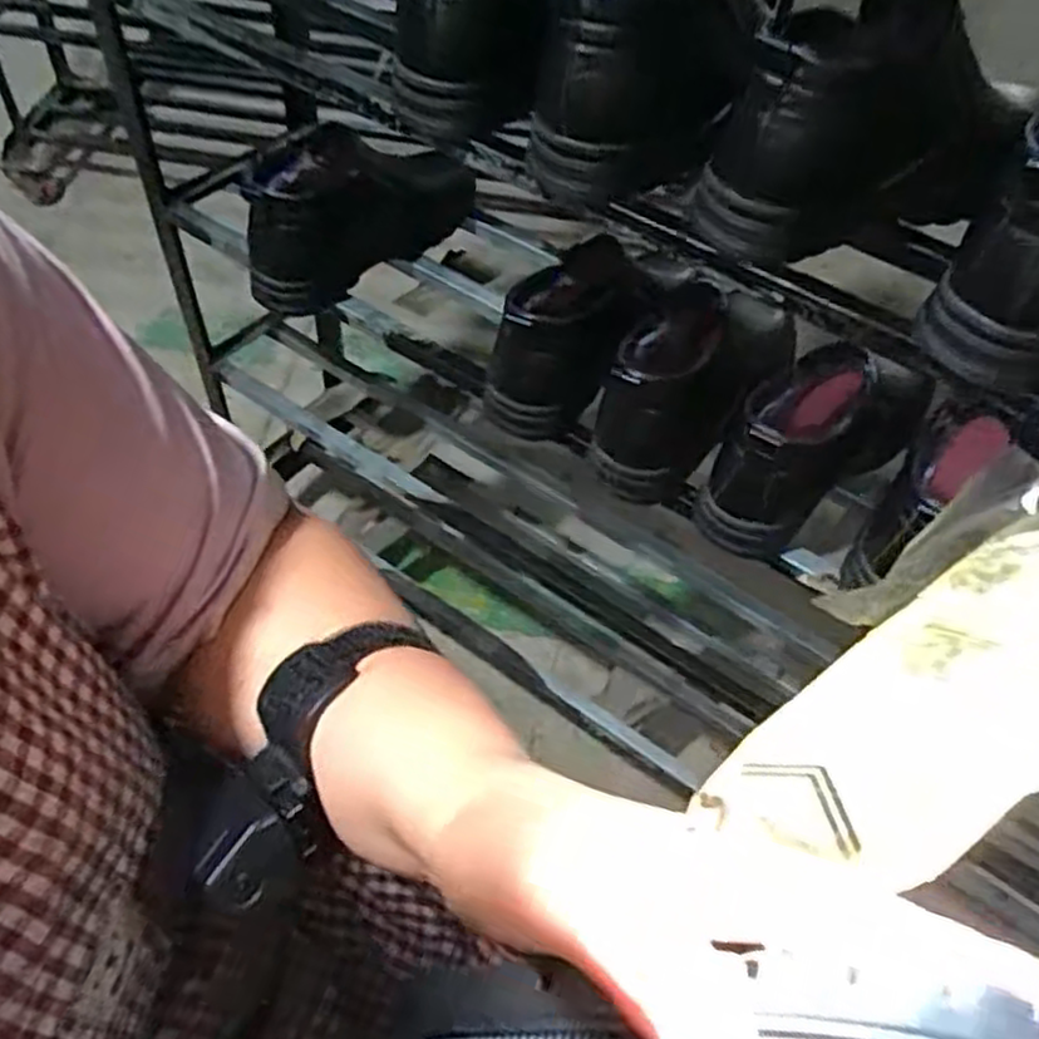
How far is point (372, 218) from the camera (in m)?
0.82
